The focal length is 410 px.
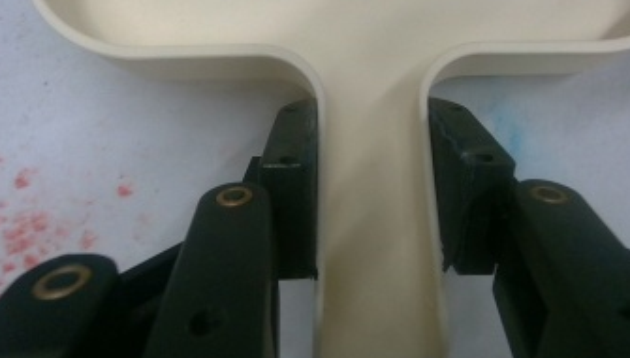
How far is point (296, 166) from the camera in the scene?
0.072 m

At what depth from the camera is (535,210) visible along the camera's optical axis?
0.206ft

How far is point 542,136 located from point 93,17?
0.133 m

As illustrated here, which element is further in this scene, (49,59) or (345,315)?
(49,59)

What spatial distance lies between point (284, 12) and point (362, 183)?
0.181 ft

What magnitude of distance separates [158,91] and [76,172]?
35 millimetres

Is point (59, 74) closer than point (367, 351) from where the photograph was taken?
No

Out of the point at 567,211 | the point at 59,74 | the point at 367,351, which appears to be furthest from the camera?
the point at 59,74

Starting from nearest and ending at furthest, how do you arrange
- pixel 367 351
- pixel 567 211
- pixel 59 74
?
pixel 567 211, pixel 367 351, pixel 59 74

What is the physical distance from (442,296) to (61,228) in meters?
0.113

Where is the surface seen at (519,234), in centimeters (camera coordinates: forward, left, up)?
(6.3, -3.3, -0.9)

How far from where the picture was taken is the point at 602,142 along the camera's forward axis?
11.3 cm

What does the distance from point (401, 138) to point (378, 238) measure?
0.084 ft

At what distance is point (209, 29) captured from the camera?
117 millimetres

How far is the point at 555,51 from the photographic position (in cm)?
8.7

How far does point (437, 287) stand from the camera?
0.088 meters

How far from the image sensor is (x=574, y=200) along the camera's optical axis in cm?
6.5

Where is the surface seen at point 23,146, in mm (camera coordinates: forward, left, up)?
(134, 91, 10)

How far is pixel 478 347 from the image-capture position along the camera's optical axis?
11.2cm

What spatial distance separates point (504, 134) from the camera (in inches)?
4.60

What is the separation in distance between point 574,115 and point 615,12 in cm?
3.0

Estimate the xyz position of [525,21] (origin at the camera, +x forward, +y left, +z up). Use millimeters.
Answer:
(108, -59, 44)

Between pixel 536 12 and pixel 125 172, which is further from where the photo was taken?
pixel 125 172
